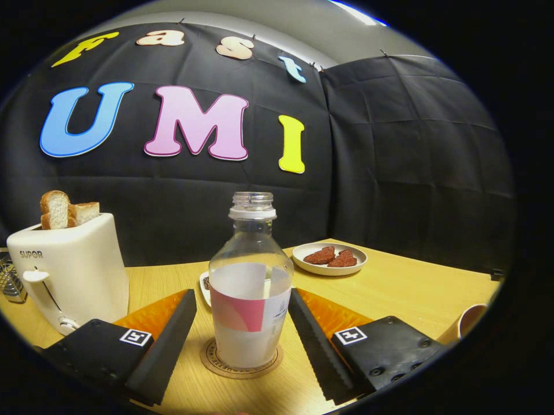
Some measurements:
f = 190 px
| point (x=281, y=289) depth (from camera) | 10.8 cm. |
| point (x=304, y=296) z-depth | 13.1 cm. |
| depth of point (x=296, y=110) | 80.9 cm. |
| camera range gap point (x=355, y=164) over point (x=314, y=250) | 45.8 cm. |
| farthest of point (x=276, y=95) and point (x=164, y=244) | Point (x=276, y=95). |
